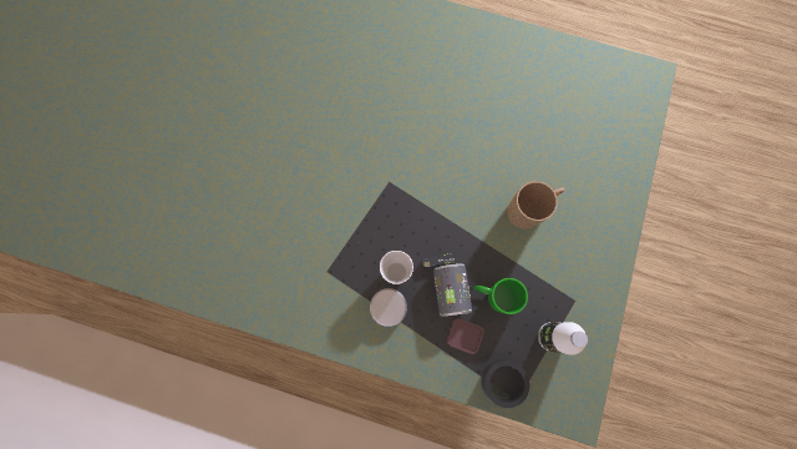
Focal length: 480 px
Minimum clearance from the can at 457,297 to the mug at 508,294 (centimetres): 1.2cm
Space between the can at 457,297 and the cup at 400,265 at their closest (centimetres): 5.6cm
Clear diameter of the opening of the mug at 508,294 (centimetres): 7.1cm
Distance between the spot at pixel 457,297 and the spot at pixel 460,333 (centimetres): 10.5cm
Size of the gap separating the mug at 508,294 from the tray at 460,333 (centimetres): 5.0cm
